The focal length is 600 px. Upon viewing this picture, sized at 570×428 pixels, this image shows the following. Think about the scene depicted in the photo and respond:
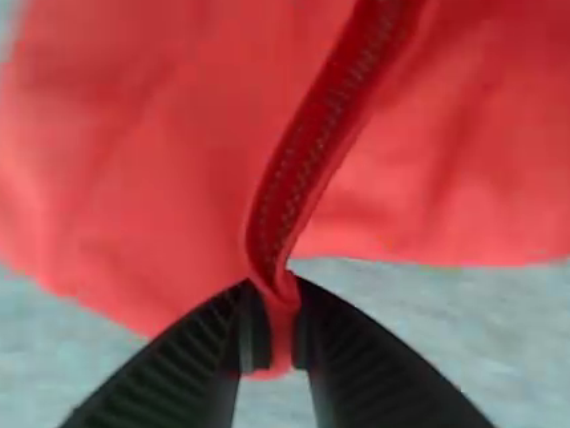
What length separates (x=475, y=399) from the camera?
0.256m

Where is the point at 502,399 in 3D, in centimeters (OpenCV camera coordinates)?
(9.2, 7.8, 25.3)

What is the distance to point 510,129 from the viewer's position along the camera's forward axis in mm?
184

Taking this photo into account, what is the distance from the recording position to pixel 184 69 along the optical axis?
203 millimetres

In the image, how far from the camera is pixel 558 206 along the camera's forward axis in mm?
187

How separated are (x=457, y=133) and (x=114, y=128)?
0.117 meters

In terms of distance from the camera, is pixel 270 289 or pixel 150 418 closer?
pixel 150 418

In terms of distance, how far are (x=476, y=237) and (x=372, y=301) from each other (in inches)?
2.73

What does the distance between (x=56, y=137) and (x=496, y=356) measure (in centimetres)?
19.2

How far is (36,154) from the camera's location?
0.221m

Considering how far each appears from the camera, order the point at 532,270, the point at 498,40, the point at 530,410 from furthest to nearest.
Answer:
1. the point at 530,410
2. the point at 532,270
3. the point at 498,40

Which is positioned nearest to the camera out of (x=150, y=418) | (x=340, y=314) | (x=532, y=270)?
(x=150, y=418)

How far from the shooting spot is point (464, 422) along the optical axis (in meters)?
0.086

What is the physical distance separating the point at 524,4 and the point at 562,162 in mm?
50

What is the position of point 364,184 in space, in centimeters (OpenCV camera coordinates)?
(2.6, -1.0, 19.3)

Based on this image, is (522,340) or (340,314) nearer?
(340,314)

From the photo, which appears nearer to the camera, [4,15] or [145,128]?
[145,128]

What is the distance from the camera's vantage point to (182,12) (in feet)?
0.654

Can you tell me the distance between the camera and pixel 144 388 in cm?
9.8

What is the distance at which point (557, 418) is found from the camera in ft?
0.819

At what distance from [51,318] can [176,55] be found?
6.28 inches

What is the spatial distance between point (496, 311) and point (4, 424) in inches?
10.37

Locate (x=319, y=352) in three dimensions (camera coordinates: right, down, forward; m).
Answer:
(0.006, 0.025, 0.110)
